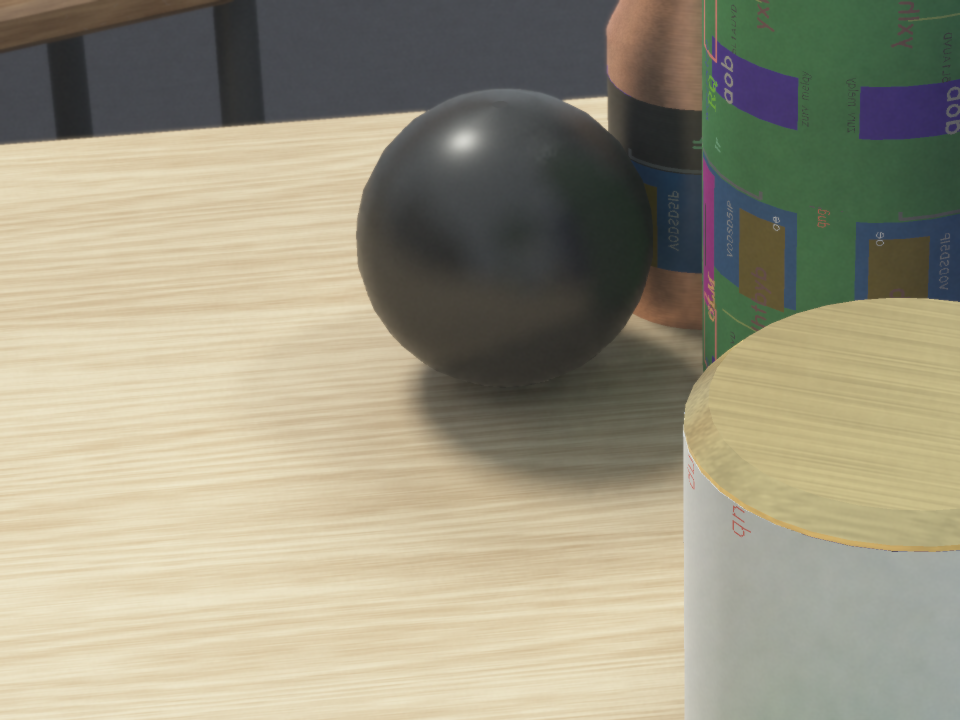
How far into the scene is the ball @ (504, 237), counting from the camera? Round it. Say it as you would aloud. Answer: seventy-five centimetres
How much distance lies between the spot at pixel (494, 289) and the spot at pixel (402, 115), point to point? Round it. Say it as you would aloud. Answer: seventeen centimetres
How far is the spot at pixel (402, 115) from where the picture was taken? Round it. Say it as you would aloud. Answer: ninety-one centimetres
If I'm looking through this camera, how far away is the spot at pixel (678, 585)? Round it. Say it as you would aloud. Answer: seventy-two centimetres
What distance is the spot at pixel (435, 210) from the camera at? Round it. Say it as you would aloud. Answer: seventy-five centimetres
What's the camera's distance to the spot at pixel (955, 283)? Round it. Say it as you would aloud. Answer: seventy-three centimetres
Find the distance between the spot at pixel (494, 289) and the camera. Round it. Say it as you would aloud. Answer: seventy-five centimetres
